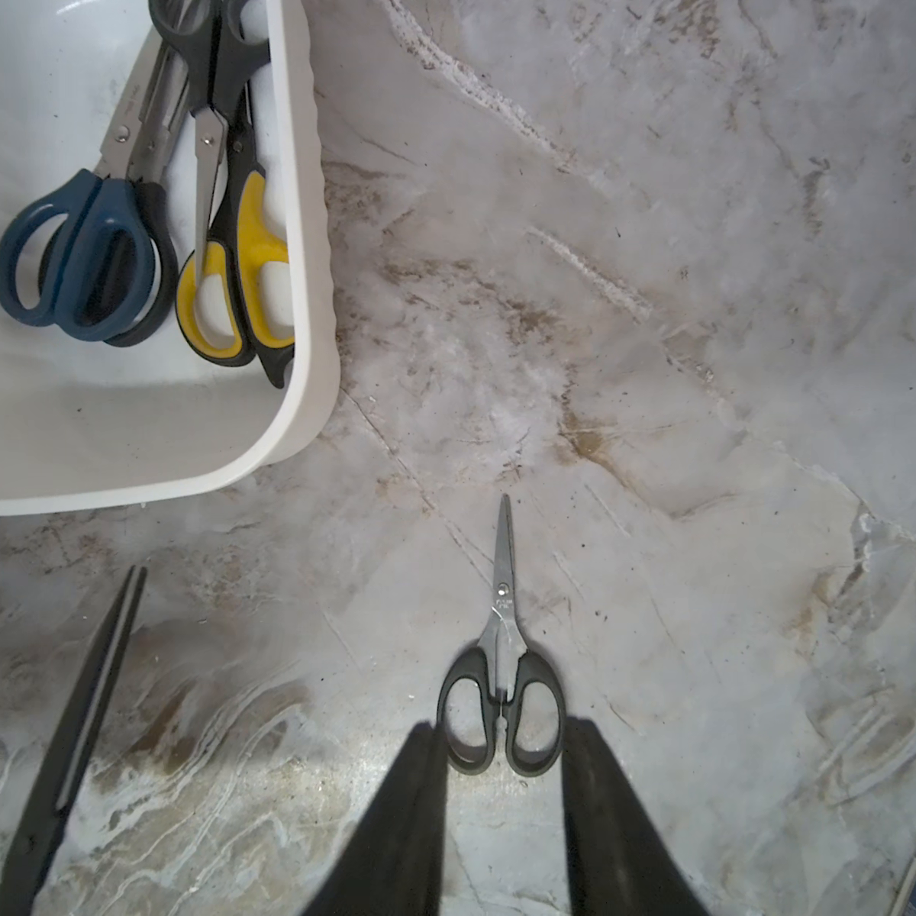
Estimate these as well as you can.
Which side edge of the frame is the shallow white plastic tub at pixel [25, 421] farthest from: left or right? right
After mirroring the image left-to-right, is the shallow white plastic tub at pixel [25, 421] on the right or left side? right
